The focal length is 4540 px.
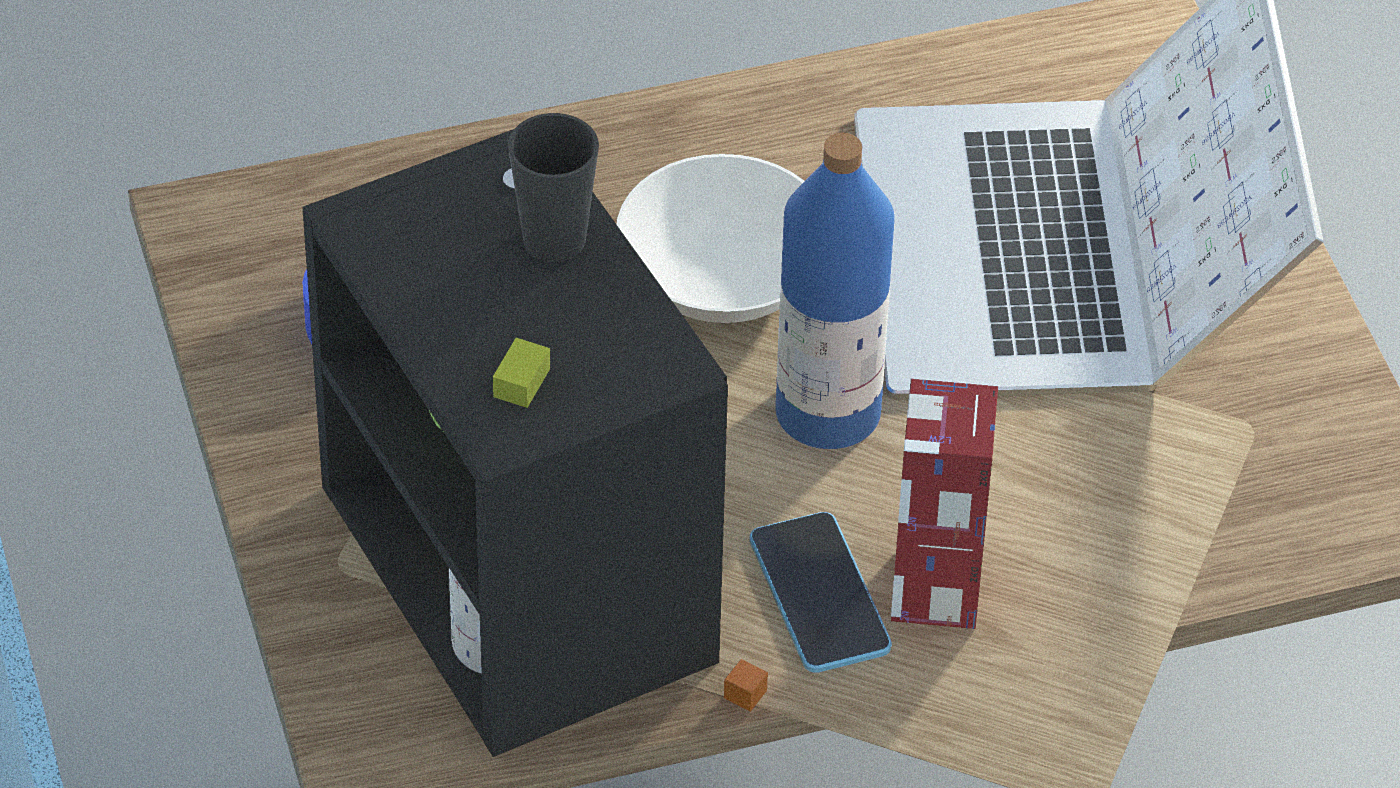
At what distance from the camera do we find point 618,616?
137.08 inches

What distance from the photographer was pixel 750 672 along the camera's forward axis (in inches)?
140.06

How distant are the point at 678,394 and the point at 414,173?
303 mm

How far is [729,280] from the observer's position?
12.677 feet

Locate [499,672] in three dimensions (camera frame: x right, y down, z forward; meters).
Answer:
(-0.153, 0.212, 3.455)

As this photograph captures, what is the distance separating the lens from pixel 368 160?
3.958m

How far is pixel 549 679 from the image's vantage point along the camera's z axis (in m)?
3.494

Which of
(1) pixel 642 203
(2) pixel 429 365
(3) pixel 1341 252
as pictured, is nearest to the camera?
(2) pixel 429 365

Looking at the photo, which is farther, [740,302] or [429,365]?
[740,302]

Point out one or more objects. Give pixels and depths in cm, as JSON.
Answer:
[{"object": "bottle", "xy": [834, 301], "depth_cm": 361.1}, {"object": "block", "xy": [745, 685], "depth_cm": 354.9}]

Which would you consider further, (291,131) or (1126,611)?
(291,131)

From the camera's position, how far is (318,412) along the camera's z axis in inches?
143.06

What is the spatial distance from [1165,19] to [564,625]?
97.2cm

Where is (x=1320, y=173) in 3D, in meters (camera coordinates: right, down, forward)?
(0.666, -0.237, 4.869)

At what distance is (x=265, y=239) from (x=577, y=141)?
1.884ft

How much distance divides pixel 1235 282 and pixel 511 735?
0.720 metres

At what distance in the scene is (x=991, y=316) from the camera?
3.829 meters

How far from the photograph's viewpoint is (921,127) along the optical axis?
156.63 inches
